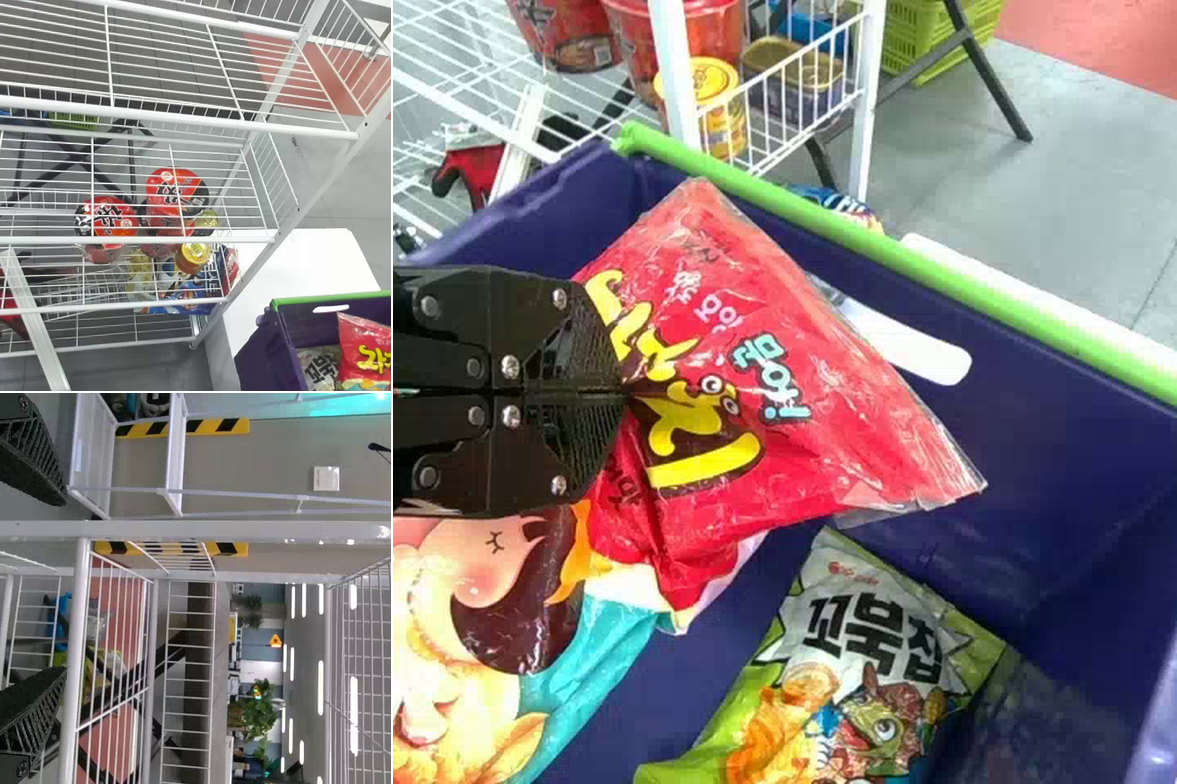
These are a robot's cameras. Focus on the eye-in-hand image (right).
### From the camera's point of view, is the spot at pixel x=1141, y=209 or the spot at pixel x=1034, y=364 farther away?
The spot at pixel x=1141, y=209

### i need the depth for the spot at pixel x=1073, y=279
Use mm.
~1476 millimeters

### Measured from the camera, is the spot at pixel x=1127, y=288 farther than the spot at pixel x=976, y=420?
Yes

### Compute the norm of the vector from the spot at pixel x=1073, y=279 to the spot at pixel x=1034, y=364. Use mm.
~1326 millimeters

